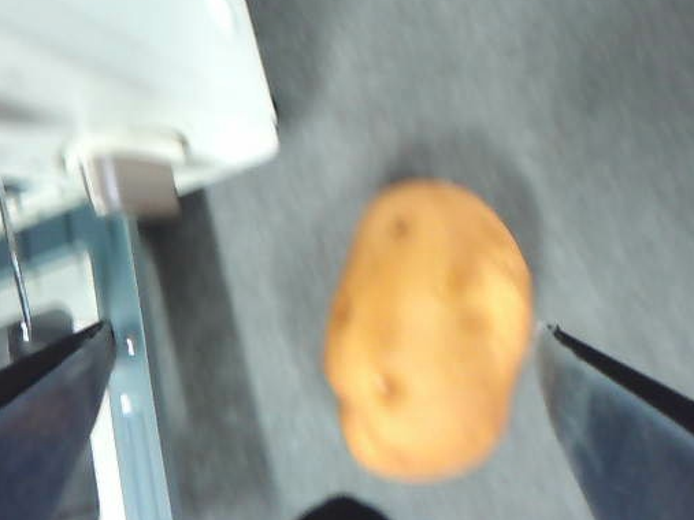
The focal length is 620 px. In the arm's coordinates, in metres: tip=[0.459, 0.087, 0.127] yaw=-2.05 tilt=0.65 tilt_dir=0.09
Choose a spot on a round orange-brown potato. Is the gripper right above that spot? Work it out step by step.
Round orange-brown potato: at (430, 323)
Spot straight below the gripper: (404, 333)
Gap right in the image ≈ 0.008 m
Gap up in the image ≈ 0.003 m
Image right, in the arm's axes = (cos(yaw), sin(yaw)) = (cos(-2.05), sin(-2.05)) = (-0.461, -0.887)
Image up, in the arm's axes = (-sin(yaw), cos(yaw)) = (0.887, -0.461)
Move = gap right × image right + gap up × image up = 0.008 × (-0.461, -0.887) + 0.003 × (0.887, -0.461) = (-0.001, -0.008) m
New position = tip + move = (0.459, 0.087) + (-0.001, -0.008) = (0.458, 0.079) m
Distance to move = √((-0.001)² + (-0.008)²) = 0.008 m
Lined up (within 0.02 m)? 0.008 < 0.02, so yes
